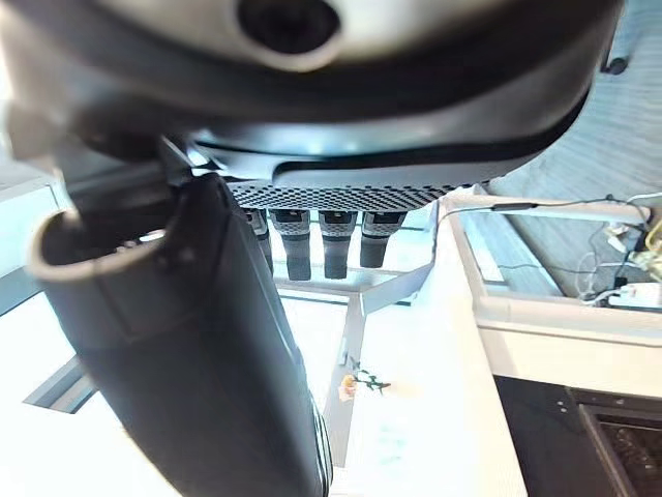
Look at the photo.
Input: Relative to the camera, is the spot at pixel column 291, row 439 nearer than the spot at pixel column 155, row 258?
Output: No
Input: Less than 4 cm from the camera: is that where the spot at pixel column 230, row 167 is?
Output: No
Input: In three-dimensional space, how far apart are the spot at pixel column 414, row 88 and the spot at pixel column 565, row 125 in centimetres?
Output: Somewhere around 3.0 cm.
Input: Say the depth of the spot at pixel column 414, row 88. [centimetres]
Output: Looks like 4.6 cm.
Input: Depth to the spot at pixel column 565, row 125, please. [centimetres]
Output: It's 5.5 cm away.
Input: Say the depth of the spot at pixel column 320, row 163. [centimetres]
Output: 6.1 cm, roughly.
Input: Next, the distance between the spot at pixel column 155, row 258 and the spot at pixel column 320, row 163. [centimetres]
Output: About 3.4 cm apart.
Input: Say the depth of the spot at pixel column 236, row 171. [centimetres]
Output: 6.2 cm, roughly.
